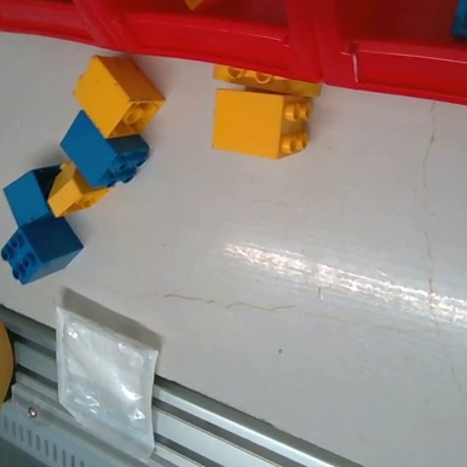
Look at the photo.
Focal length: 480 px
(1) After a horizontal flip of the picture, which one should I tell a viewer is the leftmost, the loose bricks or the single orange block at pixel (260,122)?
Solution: the single orange block
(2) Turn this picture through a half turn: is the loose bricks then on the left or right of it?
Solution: right
